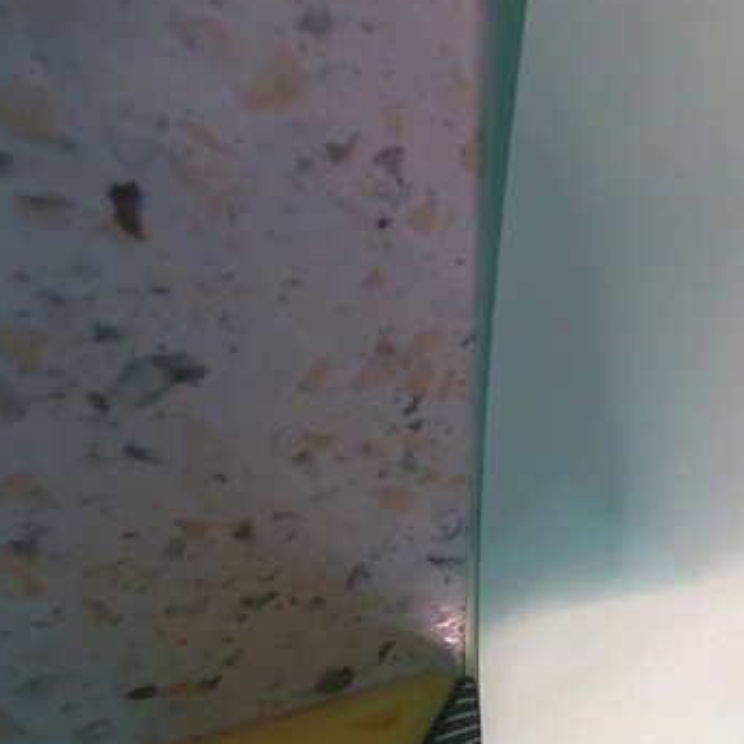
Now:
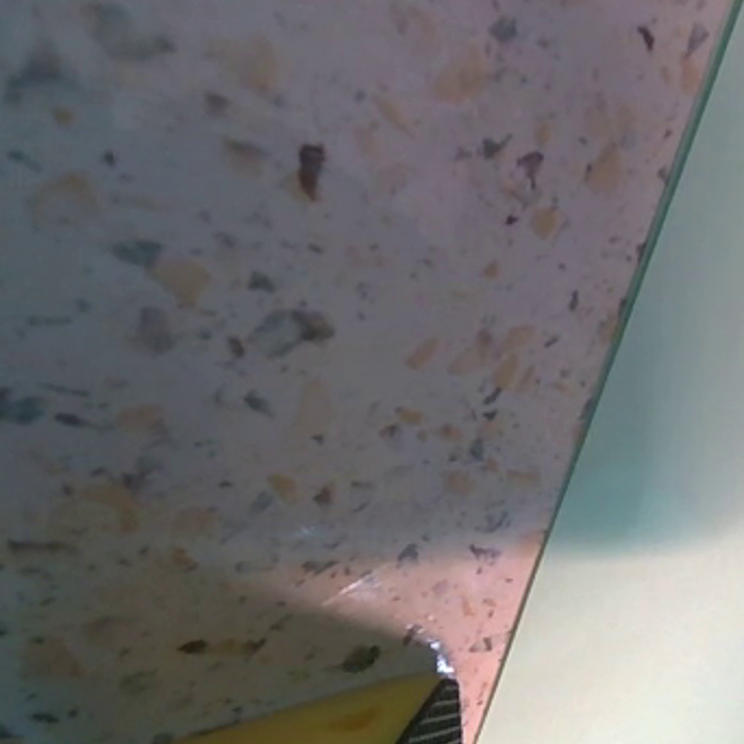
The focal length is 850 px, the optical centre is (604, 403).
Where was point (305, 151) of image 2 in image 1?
[115, 191]
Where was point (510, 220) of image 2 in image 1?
[382, 223]
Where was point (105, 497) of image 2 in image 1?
out of view
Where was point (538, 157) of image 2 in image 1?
[398, 151]
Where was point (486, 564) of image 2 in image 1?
[452, 573]
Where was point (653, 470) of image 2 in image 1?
[629, 453]
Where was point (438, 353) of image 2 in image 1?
[334, 372]
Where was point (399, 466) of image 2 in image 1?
[322, 491]
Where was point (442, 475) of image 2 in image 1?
[375, 493]
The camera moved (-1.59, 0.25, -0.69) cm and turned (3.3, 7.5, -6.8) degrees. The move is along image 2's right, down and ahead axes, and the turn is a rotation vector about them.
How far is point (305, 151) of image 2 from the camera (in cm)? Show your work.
In image 1: (115, 191)
Lens distortion: small
With the camera's turn undone = (115, 191) rotated by (-3.3, -7.5, 6.8) degrees = (-8, 159)
Disparity in x = -8 - 305 = -313 px
Pixels from centre = -8 - 604 = -612 px
Depth = (focal length × move right - pixels from centre × move ahead) / disparity = (850 × (-1.59) - (-612) × (-0.69)) / (-313) = (-1351.5 - 422.28) / (-313) = -1773.78 / (-313) = 5.7 cm
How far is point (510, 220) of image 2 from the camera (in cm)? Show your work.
In image 1: (382, 223)
Lens distortion: small
With the camera's turn undone = (382, 223) rotated by (-3.3, -7.5, 6.8) degrees = (283, 235)
Disparity in x = 283 - 510 = -227 px
Pixels from centre = 283 - 604 = -321 px
Depth = (focal length × move right - pixels from centre × move ahead) / disparity = (850 × (-1.59) - (-321) × (-0.69)) / (-227) = (-1351.5 - 221.49) / (-227) = -1572.99 / (-227) = 6.9 cm
